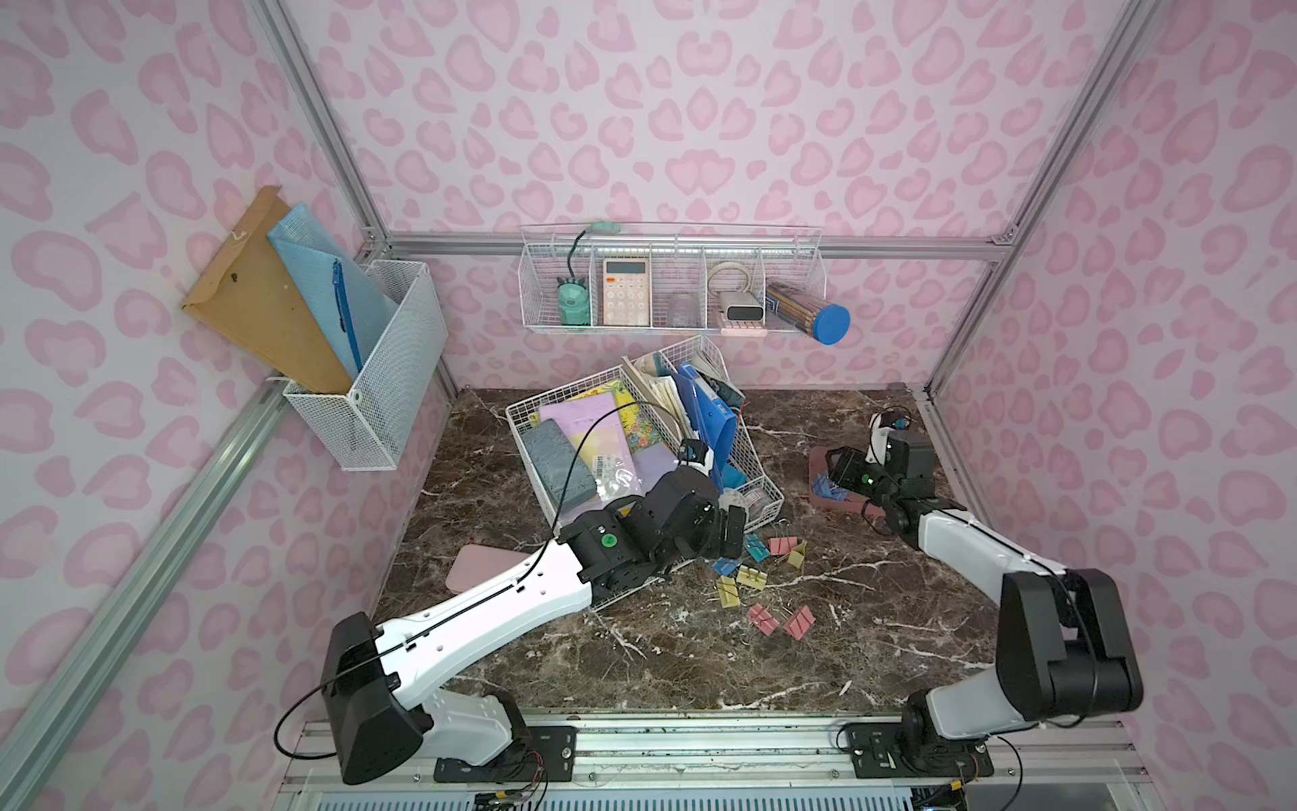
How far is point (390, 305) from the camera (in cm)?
86.8
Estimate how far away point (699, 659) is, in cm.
83.8
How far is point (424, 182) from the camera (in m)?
0.892
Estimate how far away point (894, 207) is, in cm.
93.4
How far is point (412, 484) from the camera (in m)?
1.114
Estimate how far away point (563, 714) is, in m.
0.811
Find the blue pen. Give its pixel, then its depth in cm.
(345, 323), 68.8 cm
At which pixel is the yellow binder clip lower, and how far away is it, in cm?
(729, 584), 90.7 cm
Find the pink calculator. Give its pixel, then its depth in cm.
(626, 297), 96.6 cm
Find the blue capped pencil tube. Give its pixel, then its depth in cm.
(830, 324), 85.0 cm
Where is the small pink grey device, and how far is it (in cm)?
(744, 319), 90.9 cm
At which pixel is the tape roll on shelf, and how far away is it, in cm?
(723, 265), 97.1 cm
